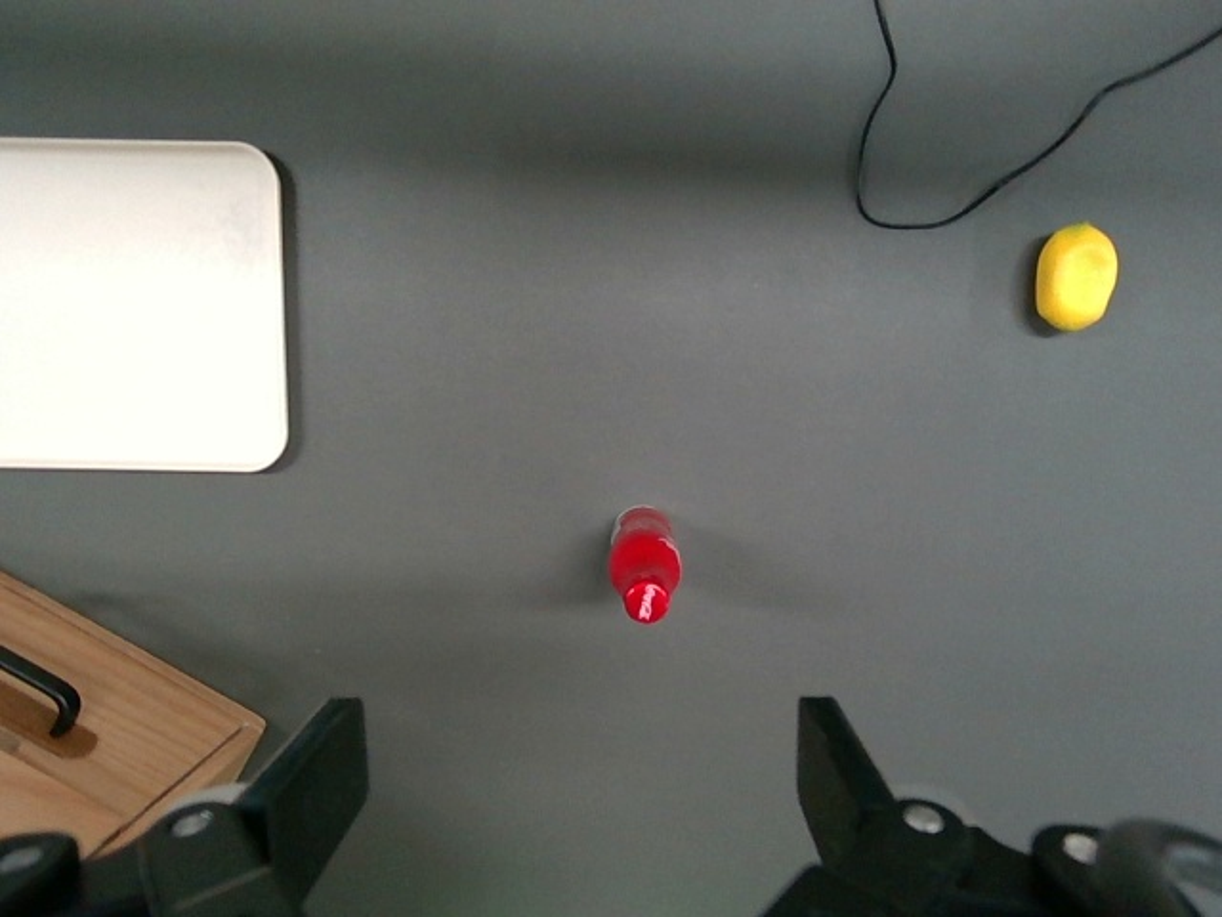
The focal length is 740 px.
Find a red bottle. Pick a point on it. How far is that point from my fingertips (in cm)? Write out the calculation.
Where the fingertips would meet: pixel (574, 711), depth ≈ 15.5 cm
Red bottle: pixel (642, 566), depth ≈ 47.5 cm
Ahead = object depth − fingertip depth = 47.5 − 15.5 = 32.0 cm
Right of the fingertips ≈ 2.4 cm
Down from the fingertips ≈ 1.6 cm
Distance = √(ahead² + right² + down²) = √(32.0² + 2.4² + 1.6²) = 32.1 cm
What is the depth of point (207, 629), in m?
0.644
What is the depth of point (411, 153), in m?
0.596
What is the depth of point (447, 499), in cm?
63.1
